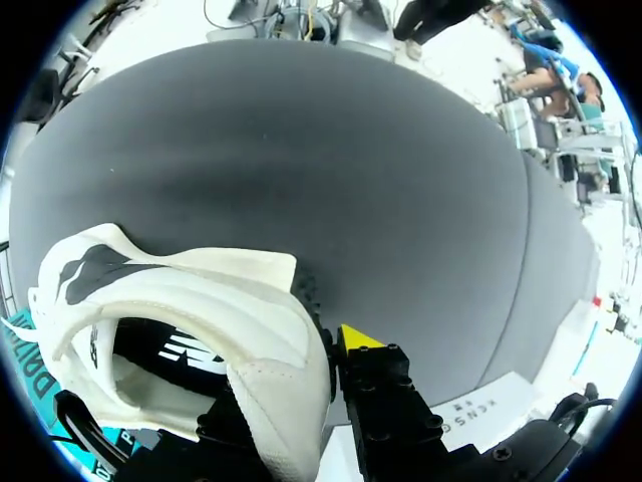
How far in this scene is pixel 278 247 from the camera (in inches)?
5.33

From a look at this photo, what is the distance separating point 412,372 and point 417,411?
146 millimetres

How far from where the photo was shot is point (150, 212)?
4.58 inches

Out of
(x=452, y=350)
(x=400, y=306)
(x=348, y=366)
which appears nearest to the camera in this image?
(x=348, y=366)

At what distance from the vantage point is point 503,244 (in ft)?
0.562

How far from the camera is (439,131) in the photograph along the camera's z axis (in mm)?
142

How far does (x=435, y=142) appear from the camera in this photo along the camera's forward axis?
142 mm

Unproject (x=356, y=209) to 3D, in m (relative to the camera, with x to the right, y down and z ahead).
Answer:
(0.023, -0.025, 0.140)

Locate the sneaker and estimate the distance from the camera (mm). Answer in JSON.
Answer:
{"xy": [201, 301], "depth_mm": 73}

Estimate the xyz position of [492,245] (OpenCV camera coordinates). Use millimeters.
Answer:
(174, -2, 168)

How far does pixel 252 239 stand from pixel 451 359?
238mm

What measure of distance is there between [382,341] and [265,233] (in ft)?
0.414

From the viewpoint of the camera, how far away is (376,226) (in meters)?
0.144

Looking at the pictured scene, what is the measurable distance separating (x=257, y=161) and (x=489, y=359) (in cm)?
36.6

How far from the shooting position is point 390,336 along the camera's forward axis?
0.524ft

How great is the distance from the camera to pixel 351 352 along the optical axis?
8.8cm

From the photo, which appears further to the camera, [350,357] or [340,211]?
[340,211]

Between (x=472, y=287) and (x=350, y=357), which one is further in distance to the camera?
(x=472, y=287)
